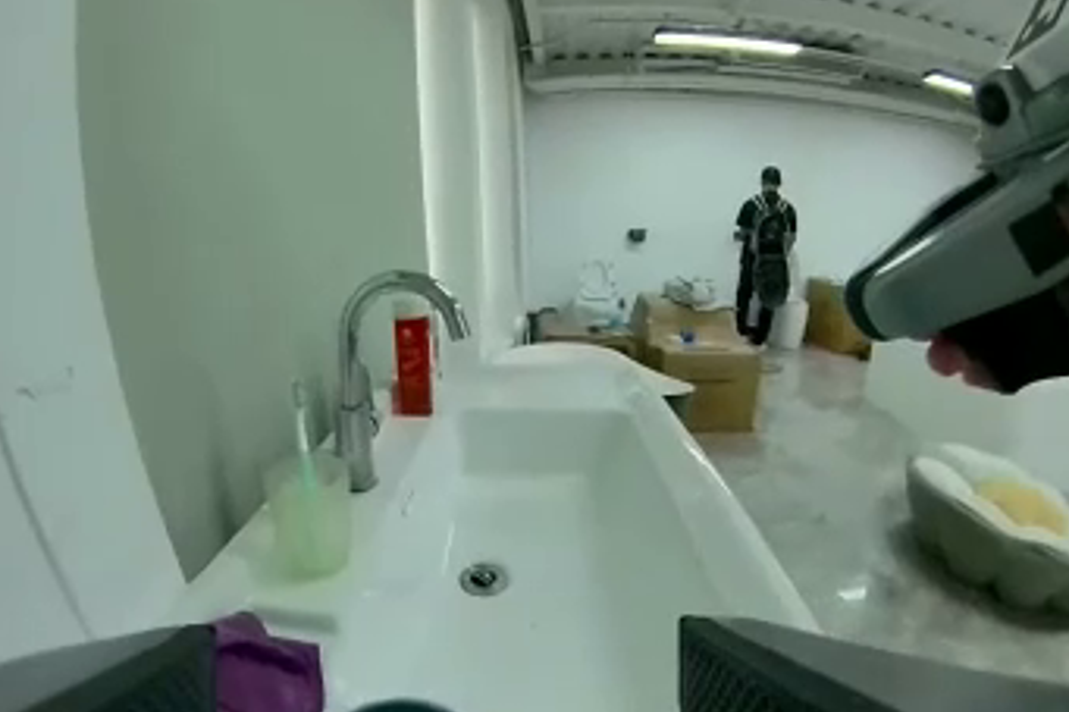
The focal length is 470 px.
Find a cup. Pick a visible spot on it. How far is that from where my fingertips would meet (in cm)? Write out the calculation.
Where the fingertips would meet: at (506, 613), depth ≈ 11.0 cm
Cup: at (308, 497), depth ≈ 40.6 cm
Ahead = object depth - fingertip depth = 40.6 - 11.0 = 29.6 cm
Right of the fingertips ≈ -15.5 cm
Down from the fingertips ≈ 3.7 cm
Distance = √(ahead² + right² + down²) = √(29.6² + (-15.5)² + 3.7²) = 33.6 cm
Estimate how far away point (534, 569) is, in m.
0.627
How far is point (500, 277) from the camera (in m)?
2.789
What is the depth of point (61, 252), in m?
0.227
